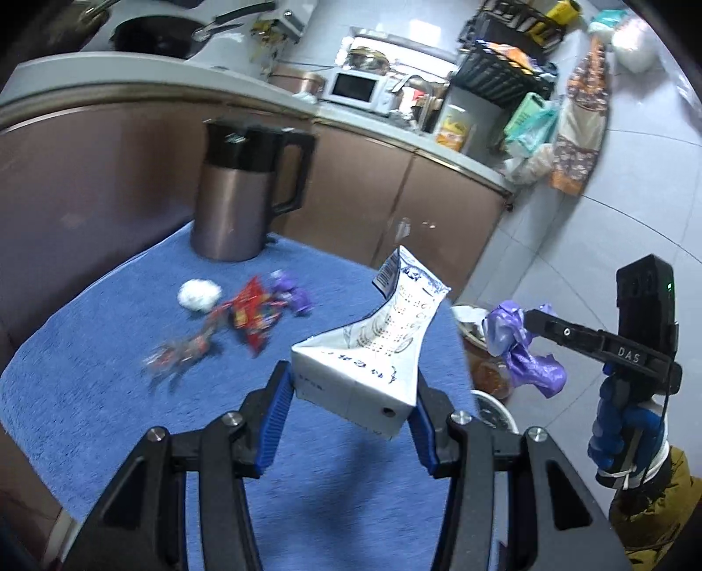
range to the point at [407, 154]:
97.5cm
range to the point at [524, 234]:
85.9cm
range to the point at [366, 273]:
55.8cm
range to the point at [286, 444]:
22.5cm
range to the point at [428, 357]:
39.1cm
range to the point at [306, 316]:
38.9cm
